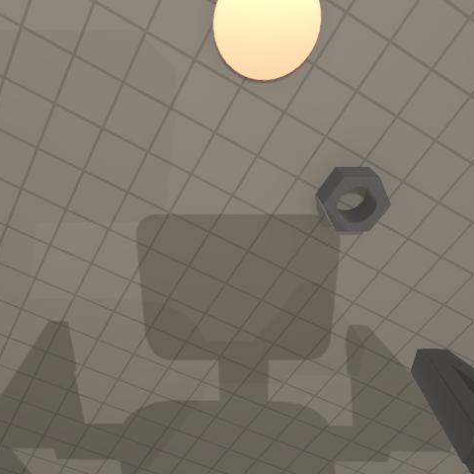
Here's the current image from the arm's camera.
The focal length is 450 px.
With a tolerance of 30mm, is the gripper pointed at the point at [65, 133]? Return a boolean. false
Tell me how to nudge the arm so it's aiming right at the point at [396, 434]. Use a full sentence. Lining the jaws up with the point at [396, 434] requires a translation of 78mm right and 87mm down.
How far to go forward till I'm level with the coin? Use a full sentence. The fingertips would draw level with the coin after a forward move of 50mm.
